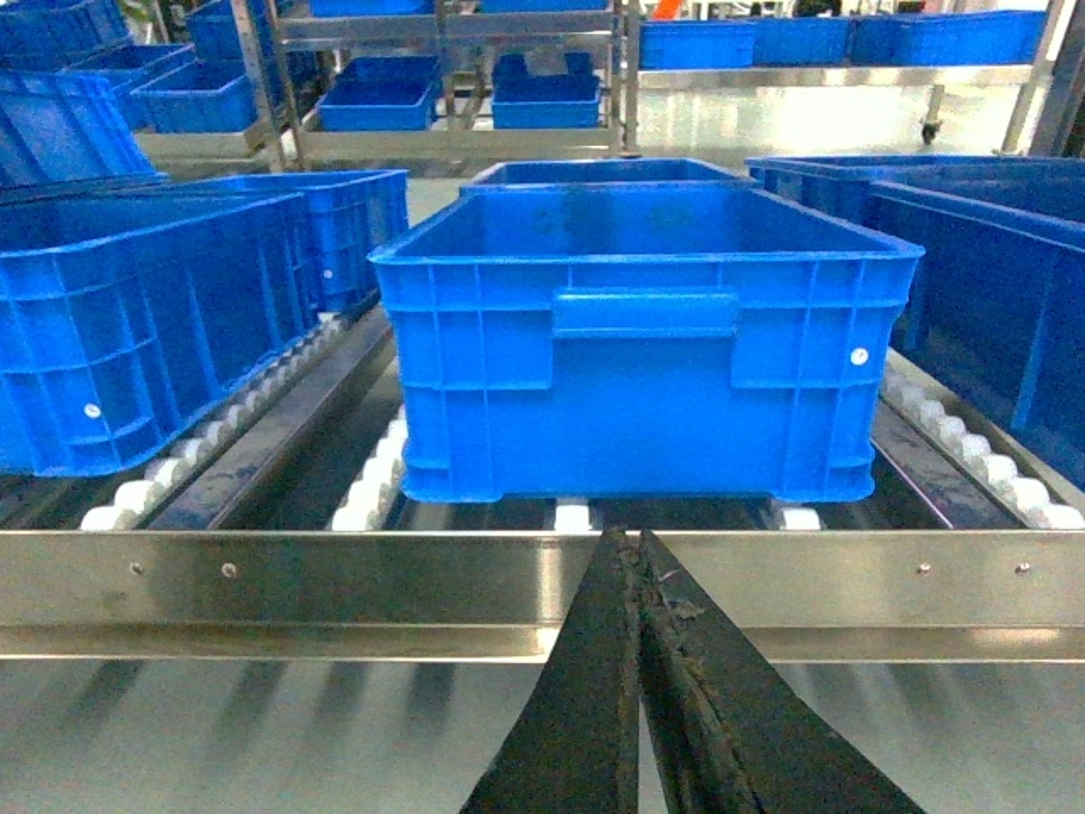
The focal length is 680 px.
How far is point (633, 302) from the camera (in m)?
0.379
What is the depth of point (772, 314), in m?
0.391
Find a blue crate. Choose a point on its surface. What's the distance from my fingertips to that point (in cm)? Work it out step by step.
Where the fingertips would meet: pixel (613, 574), depth ≈ 10.1 cm
Blue crate: pixel (645, 340), depth ≈ 39.9 cm
Forward = object depth − fingertip depth = 39.9 − 10.1 = 29.8 cm
Right of the fingertips ≈ 4.5 cm
Down from the fingertips ≈ -7.0 cm
Straight-line distance = √(forward² + right² + down²) = √(29.8² + 4.5² + (-7.0)²) = 30.9 cm
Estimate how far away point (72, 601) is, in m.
0.420
